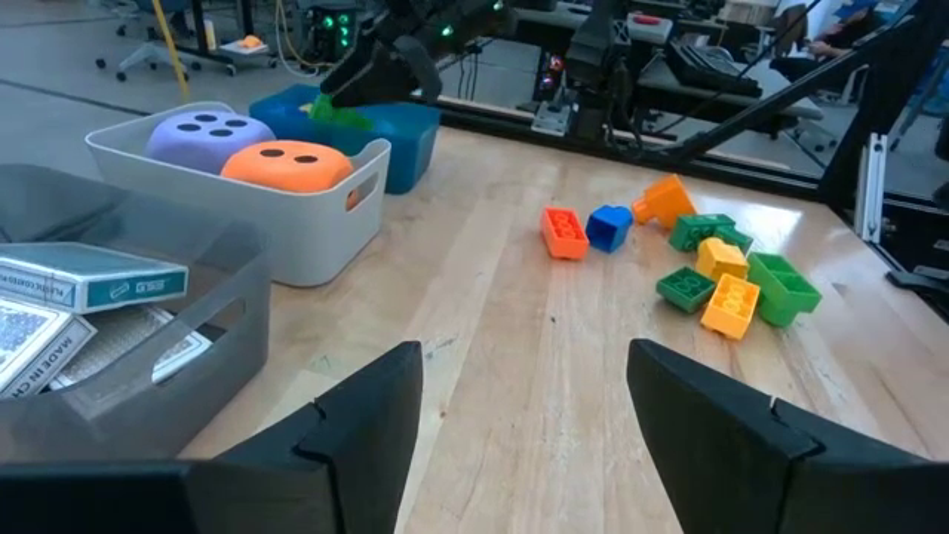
Depth to the green brick @ [687, 288], please. Report lengths in metres. Format: JSON -> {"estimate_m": 0.410}
Determine whether the blue brick @ [611, 220] is narrower than 0.03 meters. Format: JSON -> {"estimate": false}
How wide must the gripper open to fit around the orange brick @ [730, 310]? Report lengths in metres. Format: JSON -> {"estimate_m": 0.034}
Which of the two, the blue brick @ [611, 220] or the orange brick @ [730, 310], is further from the camera? Format: JSON -> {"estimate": "blue brick"}
Any idea how far the blue brick @ [611, 220] is from the green brick @ [687, 288]? Report lengths in metres. Format: JSON -> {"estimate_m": 0.103}
